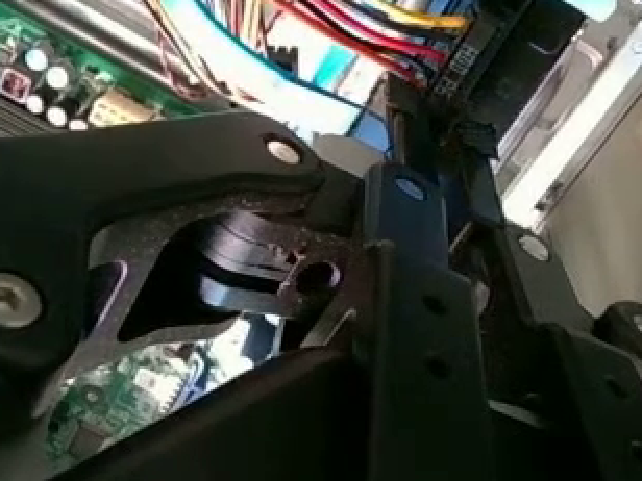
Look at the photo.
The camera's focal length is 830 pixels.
**Question:** What's the camera depth reading for the point at (x=30, y=434)?
(A) 23.9cm
(B) 16.2cm
(C) 7.4cm
(D) 11.0cm
**Answer:** C

**Question:** please estimate depth for the point at (x=76, y=344)
(A) 7.4cm
(B) 4.1cm
(C) 13.0cm
**Answer:** A

**Question:** What's the distance to the point at (x=522, y=159) from the camera position?
(A) 4.3cm
(B) 32.4cm
(C) 8.5cm
(D) 16.5cm
**Answer:** D

**Question:** Estimate the distance between the camera and the point at (x=196, y=469).
(A) 21.9cm
(B) 7.2cm
(C) 12.5cm
**Answer:** B

**Question:** What depth does the camera see the point at (x=603, y=69) at?
(A) 60.5cm
(B) 122.0cm
(C) 30.0cm
(D) 14.9cm
**Answer:** D

**Question:** Does the point at (x=224, y=413) lie beyond 4cm of the camera?
(A) No
(B) Yes
**Answer:** B

**Question:** Estimate how far from the lens the point at (x=522, y=80) is.
(A) 15.3cm
(B) 27.2cm
(C) 8.6cm
(D) 48.4cm
**Answer:** A

**Question:** Taking depth into account, what's the distance between the point at (x=30, y=434) and the point at (x=522, y=80)?
(A) 11.2cm
(B) 16.6cm
**Answer:** A

